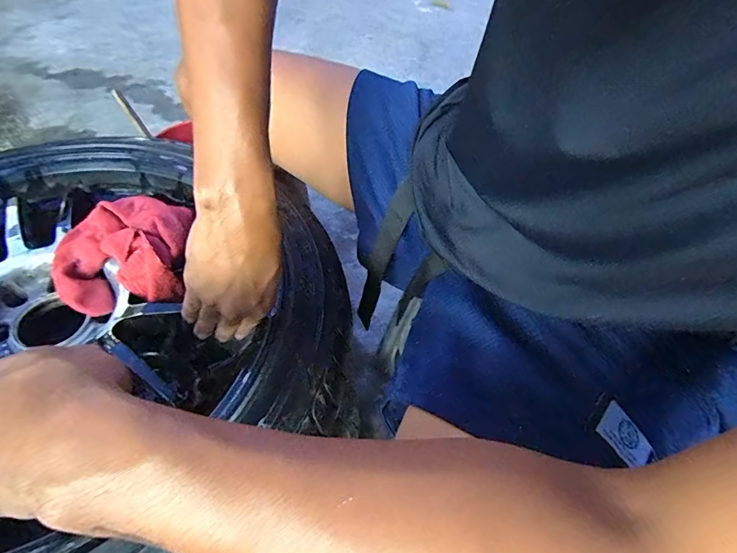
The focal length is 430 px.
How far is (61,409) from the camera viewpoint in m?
0.183

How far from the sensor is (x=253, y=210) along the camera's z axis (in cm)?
30.5

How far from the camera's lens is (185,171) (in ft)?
1.808

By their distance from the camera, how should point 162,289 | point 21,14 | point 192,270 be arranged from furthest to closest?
point 21,14 → point 162,289 → point 192,270

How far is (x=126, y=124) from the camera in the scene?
1438 mm

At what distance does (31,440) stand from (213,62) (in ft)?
0.786

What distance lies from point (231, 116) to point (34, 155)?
41.9 centimetres

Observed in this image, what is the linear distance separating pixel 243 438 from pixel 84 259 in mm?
370

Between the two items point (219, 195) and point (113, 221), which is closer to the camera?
point (219, 195)

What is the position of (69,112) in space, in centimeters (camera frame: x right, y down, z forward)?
(-100.8, -55.4, 144.3)

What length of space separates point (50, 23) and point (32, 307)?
87.94 inches

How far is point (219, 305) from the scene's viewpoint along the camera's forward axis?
1.137 feet

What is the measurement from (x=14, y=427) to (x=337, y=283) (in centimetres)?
30.5

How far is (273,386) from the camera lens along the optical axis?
0.371m

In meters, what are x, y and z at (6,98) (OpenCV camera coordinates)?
(-1.295, -0.637, 1.529)

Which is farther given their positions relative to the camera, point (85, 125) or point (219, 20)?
point (85, 125)

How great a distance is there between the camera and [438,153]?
41.7cm

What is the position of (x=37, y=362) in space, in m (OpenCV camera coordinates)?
(-0.166, 0.043, 0.214)

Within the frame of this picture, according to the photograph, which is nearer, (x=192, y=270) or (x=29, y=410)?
(x=29, y=410)

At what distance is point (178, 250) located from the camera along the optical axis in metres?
0.444

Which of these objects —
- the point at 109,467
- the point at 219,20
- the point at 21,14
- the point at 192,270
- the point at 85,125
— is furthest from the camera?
the point at 21,14

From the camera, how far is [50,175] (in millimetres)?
548

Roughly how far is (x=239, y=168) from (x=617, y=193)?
23.2cm
